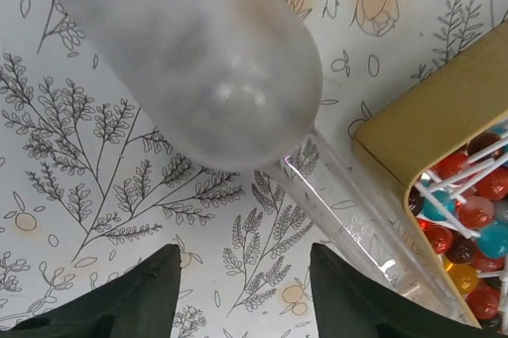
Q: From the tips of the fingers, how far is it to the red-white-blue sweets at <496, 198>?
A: 11.1 centimetres.
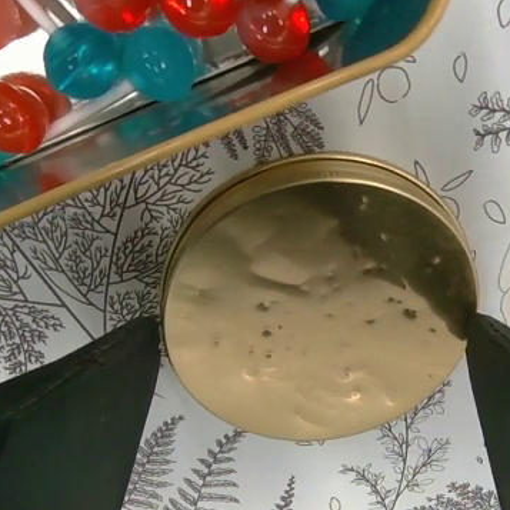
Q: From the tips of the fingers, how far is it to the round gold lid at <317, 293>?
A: 1.5 centimetres.
